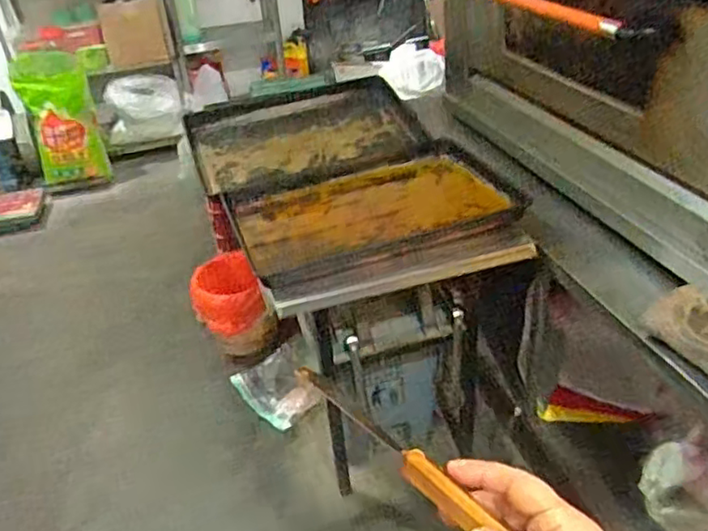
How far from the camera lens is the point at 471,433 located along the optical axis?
1.72m

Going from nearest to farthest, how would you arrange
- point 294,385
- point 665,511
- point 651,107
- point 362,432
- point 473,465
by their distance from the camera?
point 473,465 < point 651,107 < point 665,511 < point 362,432 < point 294,385

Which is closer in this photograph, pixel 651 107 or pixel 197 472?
pixel 651 107

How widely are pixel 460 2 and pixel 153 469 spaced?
1.58m

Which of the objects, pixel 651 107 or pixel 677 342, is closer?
pixel 677 342

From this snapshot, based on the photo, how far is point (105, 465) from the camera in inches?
73.58

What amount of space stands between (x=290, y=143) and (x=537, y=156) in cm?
65.8

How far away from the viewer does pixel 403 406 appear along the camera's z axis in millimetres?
1667

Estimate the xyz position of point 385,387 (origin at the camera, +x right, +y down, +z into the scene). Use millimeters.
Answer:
(81, 315, 1612)

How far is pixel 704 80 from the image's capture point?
39.35 inches

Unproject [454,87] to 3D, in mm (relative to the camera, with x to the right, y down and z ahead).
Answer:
(296, -522, 1830)

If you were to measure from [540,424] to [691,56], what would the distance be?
0.99m

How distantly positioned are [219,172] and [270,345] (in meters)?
0.72

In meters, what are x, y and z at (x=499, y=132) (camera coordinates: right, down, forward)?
(0.392, -0.359, 1.679)

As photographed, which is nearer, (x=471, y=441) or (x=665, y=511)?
(x=665, y=511)

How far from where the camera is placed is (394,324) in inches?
56.96

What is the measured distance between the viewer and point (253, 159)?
1648mm

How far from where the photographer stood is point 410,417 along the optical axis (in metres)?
1.69

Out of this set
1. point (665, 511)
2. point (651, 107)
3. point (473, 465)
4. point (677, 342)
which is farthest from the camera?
point (665, 511)

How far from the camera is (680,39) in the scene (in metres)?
1.03

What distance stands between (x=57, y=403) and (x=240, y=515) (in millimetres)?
968

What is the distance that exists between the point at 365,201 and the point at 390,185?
0.07m

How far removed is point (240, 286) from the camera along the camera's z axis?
83.18 inches
